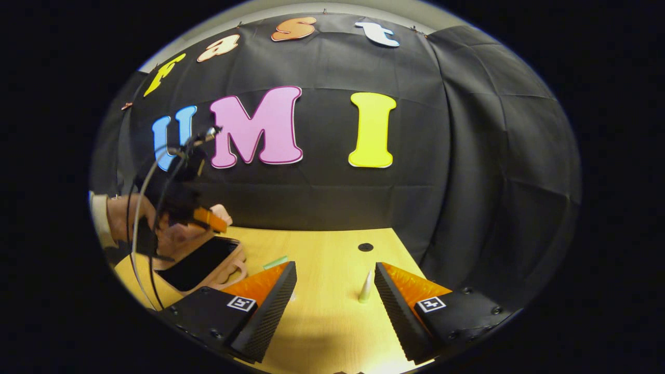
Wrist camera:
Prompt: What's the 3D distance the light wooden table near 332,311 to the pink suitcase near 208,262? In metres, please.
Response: My estimate is 0.347 m.

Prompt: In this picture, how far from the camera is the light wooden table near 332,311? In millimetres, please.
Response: About 281 mm.

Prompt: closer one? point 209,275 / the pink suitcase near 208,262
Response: Point 209,275, I think.

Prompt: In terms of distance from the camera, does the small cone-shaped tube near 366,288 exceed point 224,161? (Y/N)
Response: N

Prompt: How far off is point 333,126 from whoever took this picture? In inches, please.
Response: I'd say 20.2 in.

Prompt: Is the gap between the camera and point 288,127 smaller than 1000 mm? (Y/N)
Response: Y

